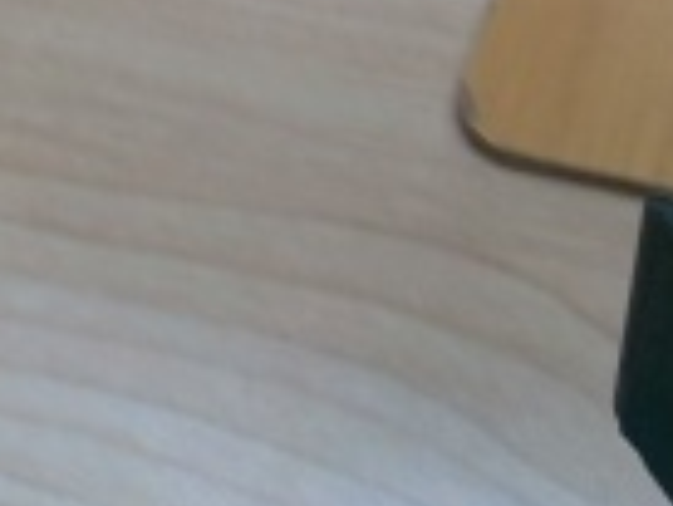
what depth is the surface at (439,498) at
I need it in mm. Format: JSON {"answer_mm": 161}
Is the camera more than 170 mm away from the surface at (474,7)? Format: JSON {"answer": true}
What's the z-distance of the surface at (346,282) from the camera, in mm? Format: JSON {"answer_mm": 181}
From where this photo was taken, how far away is the surface at (184,424), in mm? Format: JSON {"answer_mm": 168}
Compare the depth of the surface at (115,361) and the surface at (405,22); which is closer to the camera? Format: JSON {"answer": "surface at (115,361)"}
Tell me how far into the scene the surface at (375,144) sits, measured from the camera. I need it in mm. Format: JSON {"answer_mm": 197}
